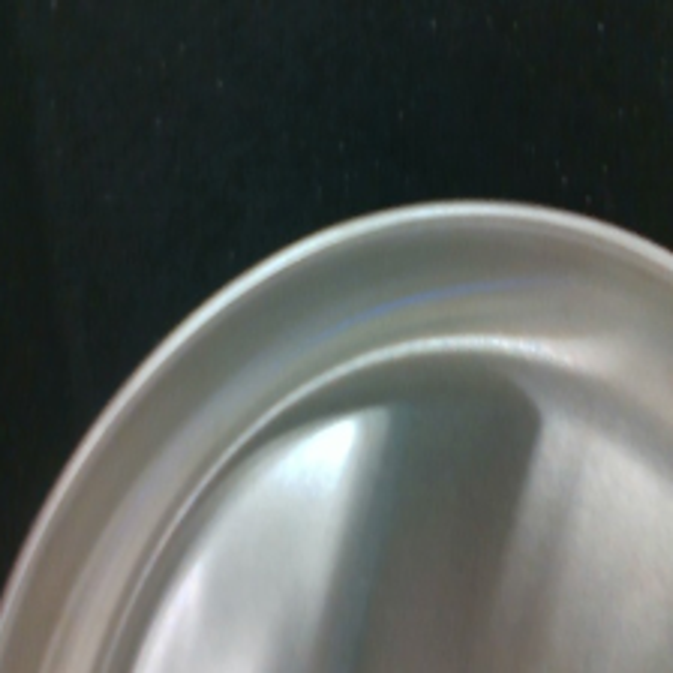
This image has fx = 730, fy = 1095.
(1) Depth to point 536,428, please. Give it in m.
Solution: 0.123 m.
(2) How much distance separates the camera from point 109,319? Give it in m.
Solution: 0.130 m.
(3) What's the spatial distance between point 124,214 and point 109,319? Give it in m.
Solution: 0.013 m.
